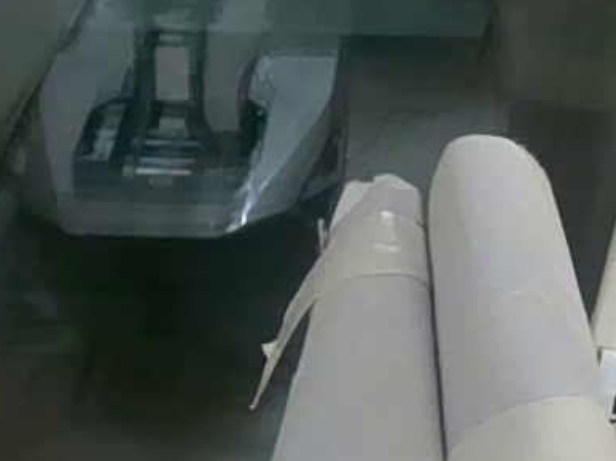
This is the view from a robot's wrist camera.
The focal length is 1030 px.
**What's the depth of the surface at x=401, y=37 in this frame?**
0.720 meters

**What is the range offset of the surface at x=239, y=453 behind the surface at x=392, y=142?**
0.253 meters

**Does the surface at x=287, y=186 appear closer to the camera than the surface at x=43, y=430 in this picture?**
yes

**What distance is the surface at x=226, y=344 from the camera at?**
0.930 meters

